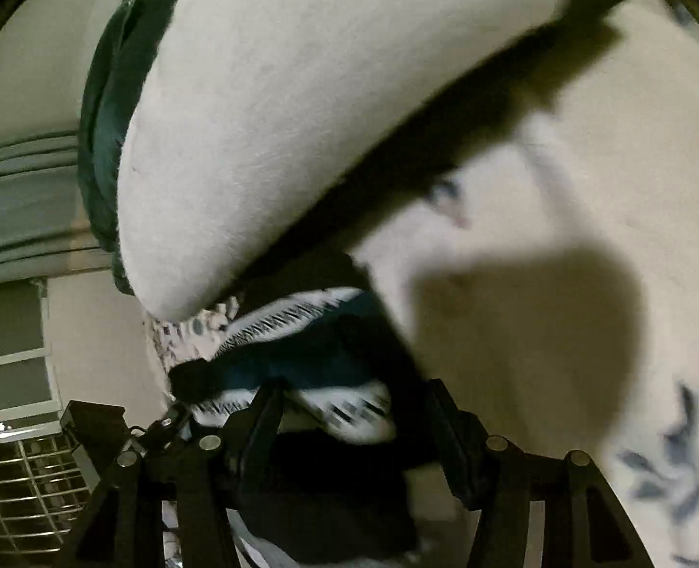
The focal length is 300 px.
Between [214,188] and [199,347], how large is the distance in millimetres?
353

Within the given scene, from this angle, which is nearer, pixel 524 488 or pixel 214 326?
pixel 524 488

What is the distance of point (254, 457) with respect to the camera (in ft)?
0.23

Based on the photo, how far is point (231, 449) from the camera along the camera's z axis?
0.216ft

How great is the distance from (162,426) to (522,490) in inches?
12.40

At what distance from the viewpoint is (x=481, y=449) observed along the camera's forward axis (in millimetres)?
66

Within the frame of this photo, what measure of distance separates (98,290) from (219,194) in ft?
4.77

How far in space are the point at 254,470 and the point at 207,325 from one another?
0.32 meters

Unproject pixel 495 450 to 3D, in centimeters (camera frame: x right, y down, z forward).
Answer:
(4.0, 4.4, 6.4)

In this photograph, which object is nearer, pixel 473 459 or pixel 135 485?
pixel 135 485

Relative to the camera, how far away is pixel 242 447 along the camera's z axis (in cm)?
6.7

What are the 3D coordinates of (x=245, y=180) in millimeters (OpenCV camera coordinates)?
(-34, -35, 90)

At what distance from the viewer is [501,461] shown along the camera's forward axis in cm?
5.9

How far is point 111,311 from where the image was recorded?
103.6 centimetres

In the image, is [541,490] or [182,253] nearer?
[541,490]

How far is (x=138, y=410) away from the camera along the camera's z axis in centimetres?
97.1

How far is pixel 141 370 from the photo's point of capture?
1.04 m
